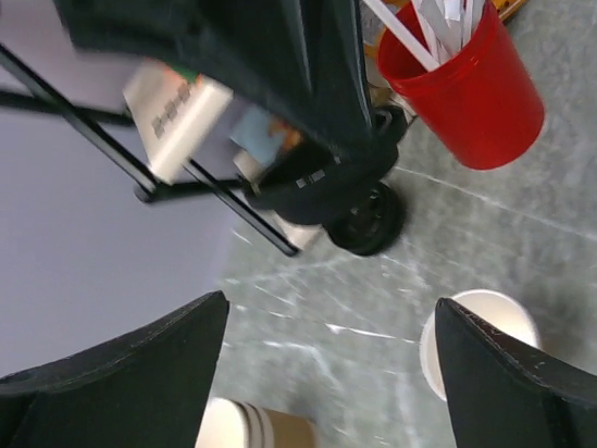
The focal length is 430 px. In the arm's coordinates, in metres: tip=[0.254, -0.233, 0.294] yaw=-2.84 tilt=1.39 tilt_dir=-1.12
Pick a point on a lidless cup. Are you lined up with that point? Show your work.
Lidless cup: pixel (506, 312)
Going straight down, the gripper lands at: (565, 398)
Offset right in the image ≈ -0.009 m
Offset up in the image ≈ 0.053 m
Image right, in the arm's axes = (cos(yaw), sin(yaw)) = (cos(-2.84), sin(-2.84)) = (-0.955, -0.297)
Image up, in the arm's axes = (-sin(yaw), cos(yaw)) = (0.297, -0.955)
Move = offset right * image right + offset up * image up = -0.009 * (-0.955, -0.297) + 0.053 * (0.297, -0.955) = (0.024, -0.048) m
Target = tip + move = (0.254, -0.233) + (0.024, -0.048) = (0.278, -0.281) m
Distance to move = sqrt(0.024^2 + (-0.048)^2) = 0.054 m
Lined up (within 0.02 m)? 0.054 >= 0.02, so no
